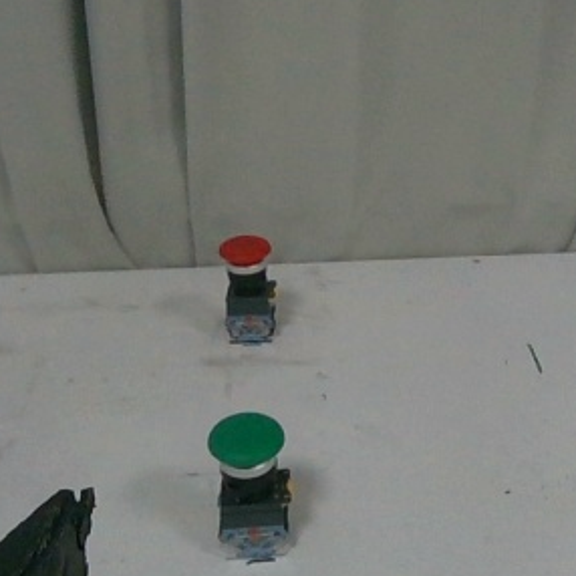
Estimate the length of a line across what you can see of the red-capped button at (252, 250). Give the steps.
Actual size ~ 3.7 cm
Endpoints: (220, 250), (270, 250)
Size in the image = 270 - 220 = 50 px
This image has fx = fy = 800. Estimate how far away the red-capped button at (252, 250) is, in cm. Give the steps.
Distance from the camera = focal length * actual size / size in the image = 800 * 3.7 / 50 = 59.2 cm
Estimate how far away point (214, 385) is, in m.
0.56
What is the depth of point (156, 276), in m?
0.70
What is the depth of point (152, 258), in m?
0.71
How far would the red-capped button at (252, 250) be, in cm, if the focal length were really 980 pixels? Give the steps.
Distance from the camera = focal length * actual size / size in the image = 980 * 3.7 / 50 = 72.5 cm
